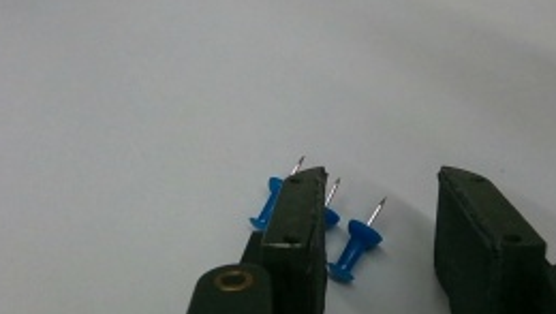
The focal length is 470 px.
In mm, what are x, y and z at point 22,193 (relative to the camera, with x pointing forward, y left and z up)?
(139, 70, -10)

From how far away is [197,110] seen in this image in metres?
0.145

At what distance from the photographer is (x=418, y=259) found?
0.353 ft

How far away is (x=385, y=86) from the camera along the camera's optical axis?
0.453ft

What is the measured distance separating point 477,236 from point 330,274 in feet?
0.151

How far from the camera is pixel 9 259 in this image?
0.420ft

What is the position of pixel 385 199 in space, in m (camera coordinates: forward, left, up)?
(0.118, -0.028, -0.011)

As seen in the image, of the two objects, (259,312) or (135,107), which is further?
(135,107)

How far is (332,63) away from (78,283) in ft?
0.307

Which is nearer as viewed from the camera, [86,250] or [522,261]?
[522,261]

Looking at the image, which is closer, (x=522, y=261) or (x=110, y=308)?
(x=522, y=261)

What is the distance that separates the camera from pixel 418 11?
153 mm

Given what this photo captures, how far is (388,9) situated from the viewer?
156 mm

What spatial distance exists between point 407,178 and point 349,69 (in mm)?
43

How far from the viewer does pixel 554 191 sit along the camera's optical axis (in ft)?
0.361

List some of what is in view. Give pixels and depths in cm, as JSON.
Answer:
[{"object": "blue push pins", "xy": [356, 242], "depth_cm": 11.1}]

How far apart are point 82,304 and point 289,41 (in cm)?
9.7

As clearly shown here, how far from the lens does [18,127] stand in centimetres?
15.3
